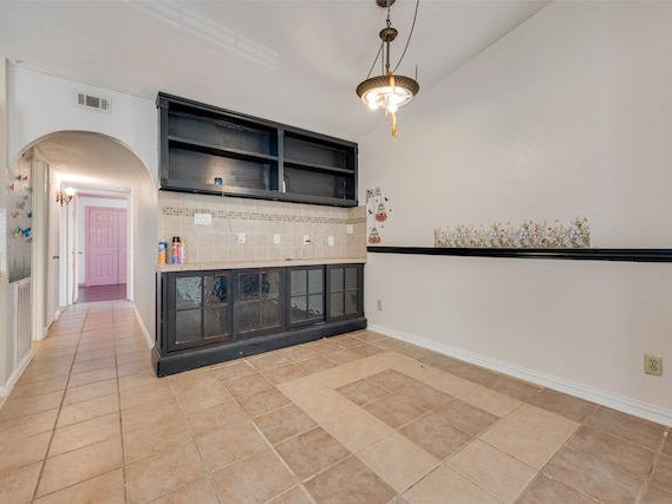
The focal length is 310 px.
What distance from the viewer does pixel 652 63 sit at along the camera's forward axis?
1905mm

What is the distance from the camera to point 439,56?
8.99ft

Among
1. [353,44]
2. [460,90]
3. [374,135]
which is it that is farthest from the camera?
[374,135]

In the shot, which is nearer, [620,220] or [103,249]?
[620,220]

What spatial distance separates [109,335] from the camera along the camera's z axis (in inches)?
148

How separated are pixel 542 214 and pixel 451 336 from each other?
1.35 meters

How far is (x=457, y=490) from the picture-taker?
4.47 feet

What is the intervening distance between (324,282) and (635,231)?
8.65 ft

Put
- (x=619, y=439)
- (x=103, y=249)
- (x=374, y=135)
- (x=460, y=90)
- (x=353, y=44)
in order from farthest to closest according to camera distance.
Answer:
1. (x=103, y=249)
2. (x=374, y=135)
3. (x=460, y=90)
4. (x=353, y=44)
5. (x=619, y=439)

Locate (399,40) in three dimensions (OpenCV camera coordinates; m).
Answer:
(0.52, -1.70, 2.47)

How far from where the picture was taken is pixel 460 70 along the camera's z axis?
9.60 ft

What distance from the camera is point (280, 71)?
8.82ft

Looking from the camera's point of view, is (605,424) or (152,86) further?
(152,86)

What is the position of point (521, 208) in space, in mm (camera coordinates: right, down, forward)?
(1518, -358, 2509)

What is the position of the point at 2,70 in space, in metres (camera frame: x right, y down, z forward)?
(-2.36, -1.29, 2.20)

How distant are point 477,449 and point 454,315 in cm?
145

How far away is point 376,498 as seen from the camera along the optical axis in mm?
1314

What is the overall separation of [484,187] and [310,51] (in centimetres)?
187

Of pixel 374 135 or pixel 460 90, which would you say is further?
pixel 374 135

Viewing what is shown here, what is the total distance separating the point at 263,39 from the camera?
2.33 metres

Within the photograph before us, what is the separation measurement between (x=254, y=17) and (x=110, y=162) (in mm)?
3152

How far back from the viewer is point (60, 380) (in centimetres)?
251

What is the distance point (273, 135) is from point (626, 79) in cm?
296
